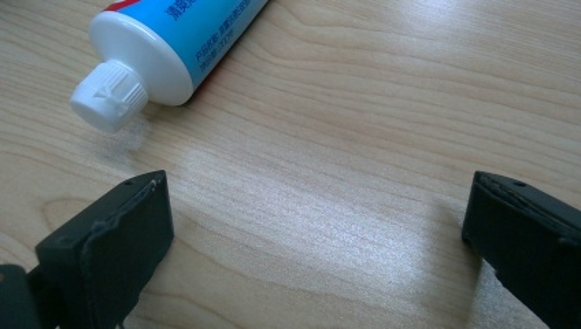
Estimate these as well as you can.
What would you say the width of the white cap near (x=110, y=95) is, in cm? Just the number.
2.1
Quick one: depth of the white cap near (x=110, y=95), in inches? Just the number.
3.6
